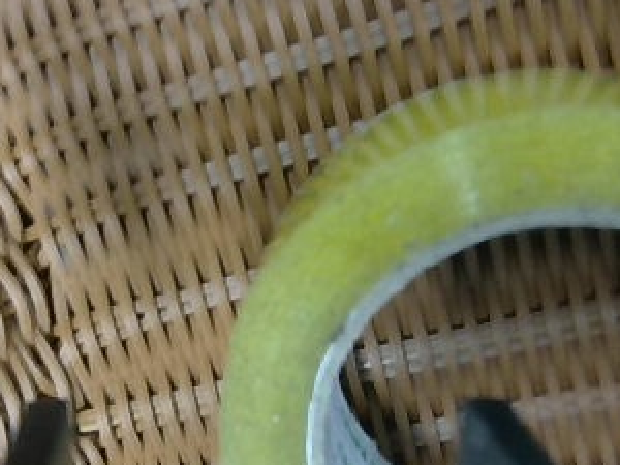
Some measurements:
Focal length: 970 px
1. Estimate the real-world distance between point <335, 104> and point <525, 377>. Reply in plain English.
Best guess: 70 millimetres.
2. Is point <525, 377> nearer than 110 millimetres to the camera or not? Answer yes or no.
No
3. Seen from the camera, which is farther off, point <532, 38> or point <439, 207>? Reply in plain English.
Point <532, 38> is the farther one.
